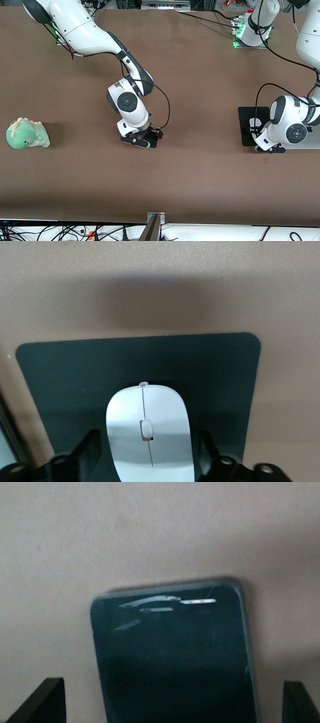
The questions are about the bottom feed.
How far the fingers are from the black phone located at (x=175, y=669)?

1.0 cm

